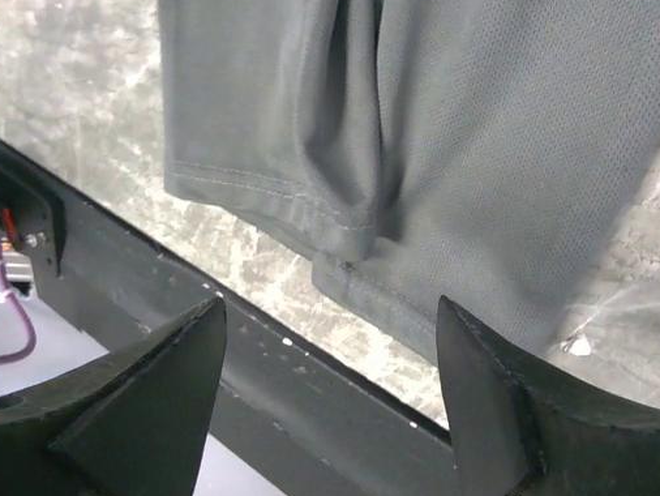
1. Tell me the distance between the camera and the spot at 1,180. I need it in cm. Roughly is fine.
40 centimeters
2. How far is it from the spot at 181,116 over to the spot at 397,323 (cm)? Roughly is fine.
15 centimeters
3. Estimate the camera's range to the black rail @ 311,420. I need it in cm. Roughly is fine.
29 centimeters
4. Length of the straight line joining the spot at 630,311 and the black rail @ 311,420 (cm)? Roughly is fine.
18 centimeters
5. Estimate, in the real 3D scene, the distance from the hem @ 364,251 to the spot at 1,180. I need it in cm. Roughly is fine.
33 centimeters
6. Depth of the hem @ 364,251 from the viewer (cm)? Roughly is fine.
22 centimeters
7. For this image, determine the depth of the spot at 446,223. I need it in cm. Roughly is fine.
20 centimeters
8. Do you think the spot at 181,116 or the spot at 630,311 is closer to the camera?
The spot at 630,311
